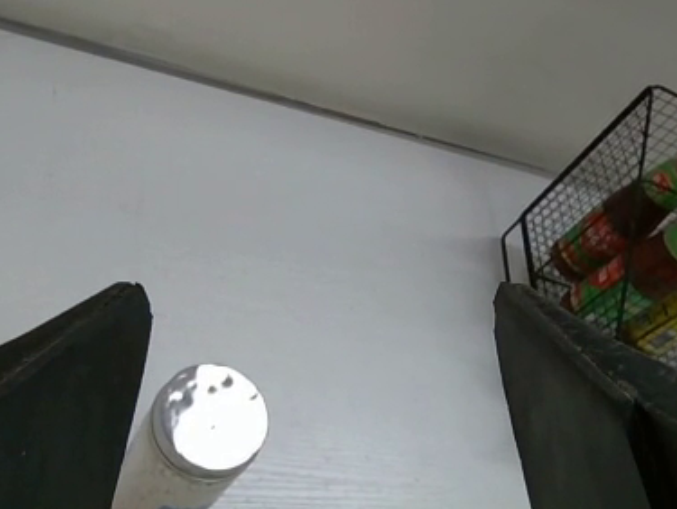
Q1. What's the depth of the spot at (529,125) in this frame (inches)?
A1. 33.1 in or so.

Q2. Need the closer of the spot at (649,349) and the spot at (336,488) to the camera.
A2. The spot at (336,488) is closer.

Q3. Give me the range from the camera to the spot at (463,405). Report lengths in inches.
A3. Somewhere near 24.1 in.

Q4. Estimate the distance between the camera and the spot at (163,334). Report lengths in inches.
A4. Roughly 20.8 in.

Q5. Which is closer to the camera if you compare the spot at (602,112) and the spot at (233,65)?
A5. It looks like the spot at (233,65) is nearer.

